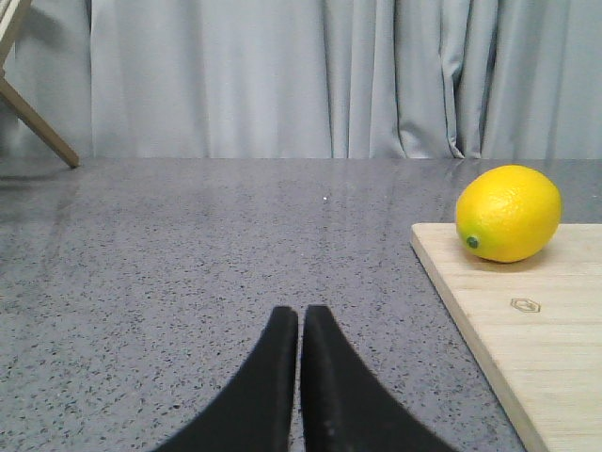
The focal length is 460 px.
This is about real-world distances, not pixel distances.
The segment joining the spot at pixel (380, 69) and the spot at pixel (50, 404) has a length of fifty-eight centimetres.
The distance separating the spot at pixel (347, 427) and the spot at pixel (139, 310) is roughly twenty-eight centimetres.
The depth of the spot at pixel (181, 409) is twenty-three centimetres.
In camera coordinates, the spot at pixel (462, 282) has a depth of thirty-two centimetres.
